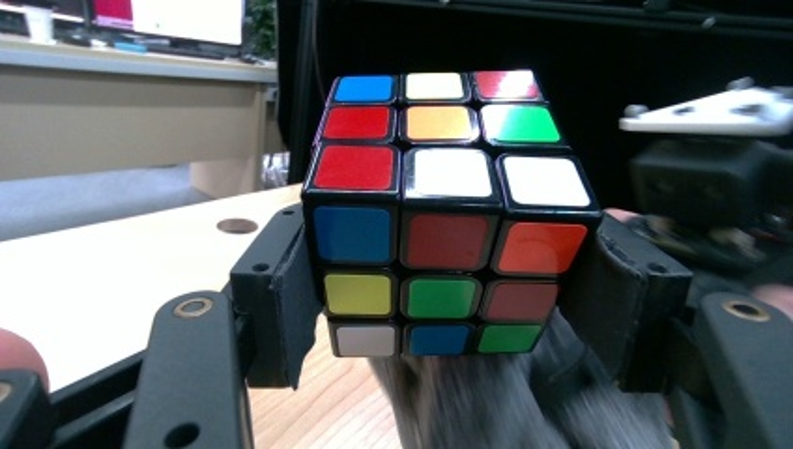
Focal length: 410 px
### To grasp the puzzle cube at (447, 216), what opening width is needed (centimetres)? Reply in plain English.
I'd say 5.8 cm.

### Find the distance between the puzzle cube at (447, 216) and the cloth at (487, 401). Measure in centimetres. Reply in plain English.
It's about 8.2 cm.

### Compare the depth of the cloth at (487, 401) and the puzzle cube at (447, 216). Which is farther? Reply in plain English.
The cloth is further.

